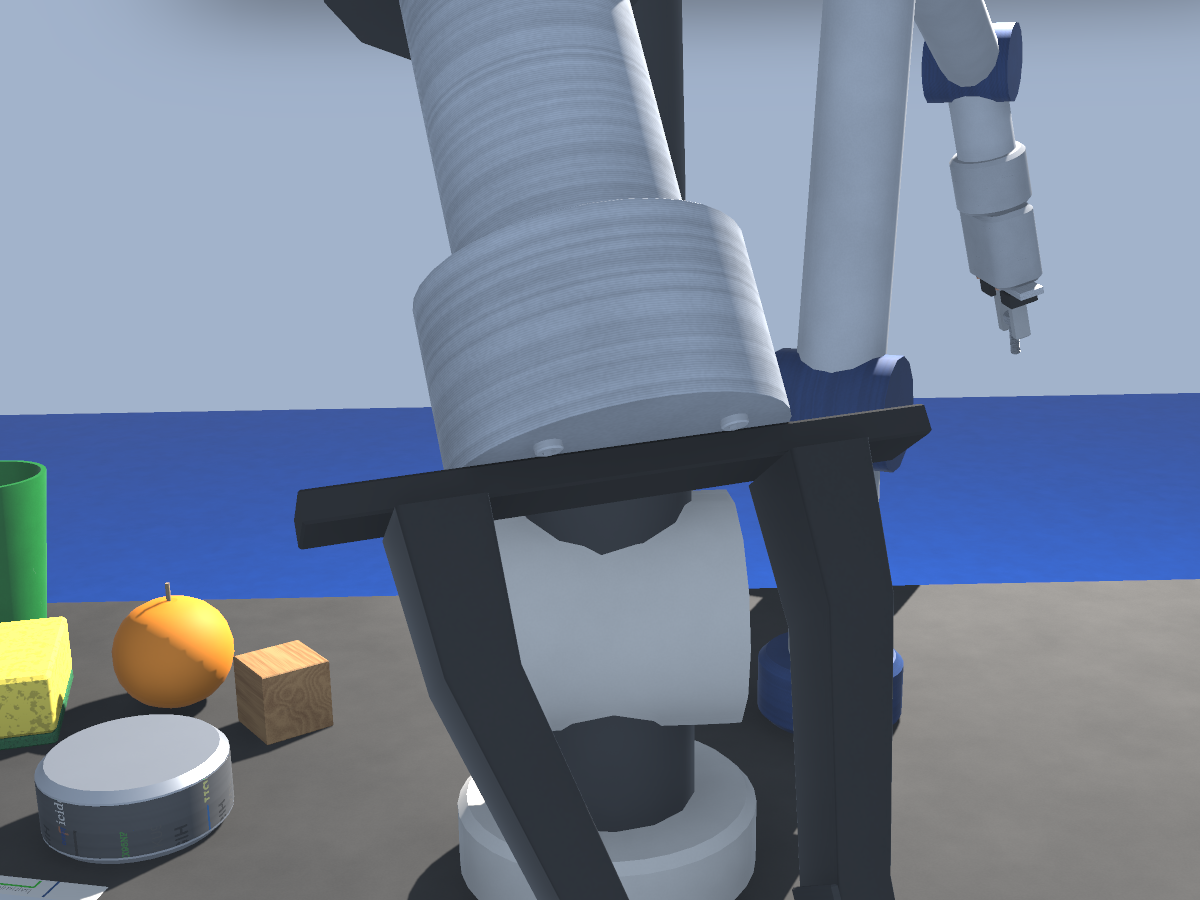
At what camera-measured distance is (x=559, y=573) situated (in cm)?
51.7

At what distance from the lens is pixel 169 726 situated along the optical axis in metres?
0.645

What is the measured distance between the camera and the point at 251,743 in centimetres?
70.5

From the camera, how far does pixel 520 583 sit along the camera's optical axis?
51.5 cm

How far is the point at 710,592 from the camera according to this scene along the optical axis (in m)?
0.517

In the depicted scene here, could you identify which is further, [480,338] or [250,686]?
[250,686]

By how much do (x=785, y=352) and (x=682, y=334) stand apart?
0.477 meters

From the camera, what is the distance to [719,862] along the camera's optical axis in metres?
0.539

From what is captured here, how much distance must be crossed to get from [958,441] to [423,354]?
446.0 cm

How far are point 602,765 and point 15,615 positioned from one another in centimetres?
44.9

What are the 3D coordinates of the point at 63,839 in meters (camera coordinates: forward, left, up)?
(0.591, 0.234, -0.170)

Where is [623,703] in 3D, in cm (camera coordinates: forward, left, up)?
(52.5, -0.9, -9.8)

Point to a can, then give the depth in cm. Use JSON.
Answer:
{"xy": [134, 788], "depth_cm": 58.6}

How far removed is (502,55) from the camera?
244mm

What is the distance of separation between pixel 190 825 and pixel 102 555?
121.49 inches

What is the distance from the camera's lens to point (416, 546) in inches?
8.64

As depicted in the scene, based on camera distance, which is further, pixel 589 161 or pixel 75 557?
pixel 75 557

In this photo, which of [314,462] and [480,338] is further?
[314,462]
